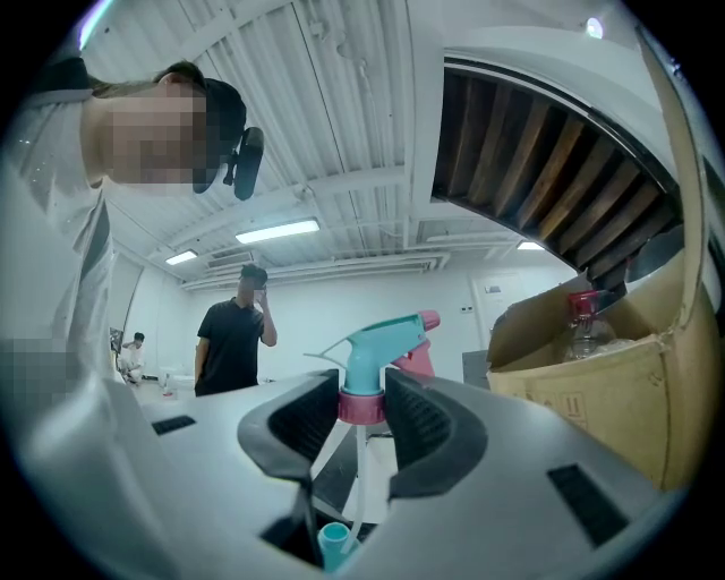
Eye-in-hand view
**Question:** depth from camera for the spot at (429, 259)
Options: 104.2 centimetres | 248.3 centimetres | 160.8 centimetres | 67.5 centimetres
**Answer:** 248.3 centimetres

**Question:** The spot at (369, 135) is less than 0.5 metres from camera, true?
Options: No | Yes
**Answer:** No

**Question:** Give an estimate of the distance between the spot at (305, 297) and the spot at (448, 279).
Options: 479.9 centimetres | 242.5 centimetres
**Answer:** 242.5 centimetres

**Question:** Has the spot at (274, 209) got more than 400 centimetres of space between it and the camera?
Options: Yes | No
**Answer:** No

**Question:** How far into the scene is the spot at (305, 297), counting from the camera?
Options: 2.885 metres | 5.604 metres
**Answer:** 2.885 metres

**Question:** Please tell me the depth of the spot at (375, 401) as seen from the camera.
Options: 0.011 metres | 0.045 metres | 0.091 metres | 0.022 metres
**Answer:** 0.091 metres

